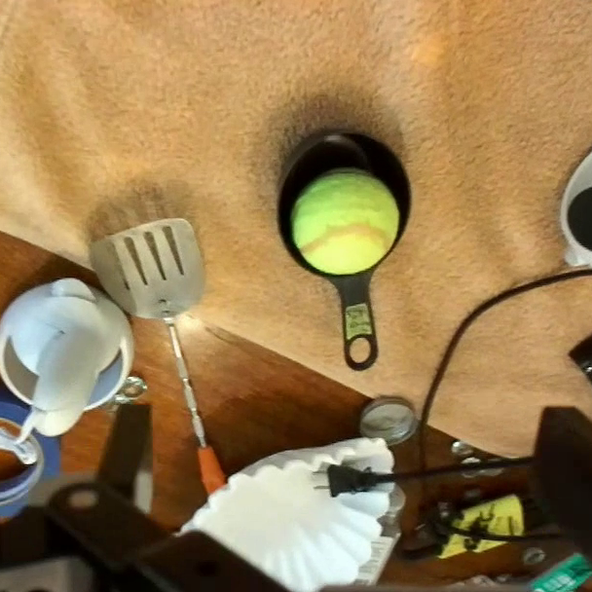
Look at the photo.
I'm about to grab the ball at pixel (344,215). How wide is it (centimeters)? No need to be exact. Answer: Approximately 6 cm
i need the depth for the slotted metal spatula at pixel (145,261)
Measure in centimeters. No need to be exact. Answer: Approximately 45 cm
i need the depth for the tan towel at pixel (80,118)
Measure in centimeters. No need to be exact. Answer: Approximately 42 cm
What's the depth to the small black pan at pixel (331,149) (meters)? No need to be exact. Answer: Approximately 0.42 m
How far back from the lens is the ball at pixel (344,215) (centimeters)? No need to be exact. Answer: Approximately 41 cm
